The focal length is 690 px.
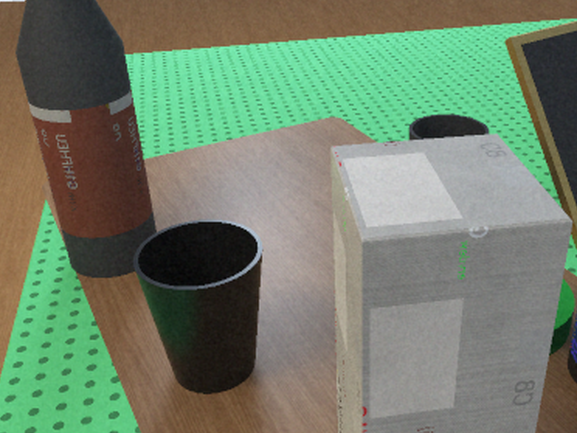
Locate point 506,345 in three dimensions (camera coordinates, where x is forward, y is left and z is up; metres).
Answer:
(0.233, -0.076, -0.045)

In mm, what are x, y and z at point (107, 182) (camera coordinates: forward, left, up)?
(555, 139, 27)

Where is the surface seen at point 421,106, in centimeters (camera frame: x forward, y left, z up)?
(89.9, -17.8, 14.7)

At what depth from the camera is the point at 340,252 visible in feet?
0.870

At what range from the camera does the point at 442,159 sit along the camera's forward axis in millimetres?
250

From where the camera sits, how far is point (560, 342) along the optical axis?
47.8 centimetres

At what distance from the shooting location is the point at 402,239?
0.207 meters

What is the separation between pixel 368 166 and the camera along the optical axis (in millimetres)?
248

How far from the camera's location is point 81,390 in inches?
19.01

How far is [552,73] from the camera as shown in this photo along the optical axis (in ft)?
1.918

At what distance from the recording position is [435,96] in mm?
926

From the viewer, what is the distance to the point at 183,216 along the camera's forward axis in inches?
26.73
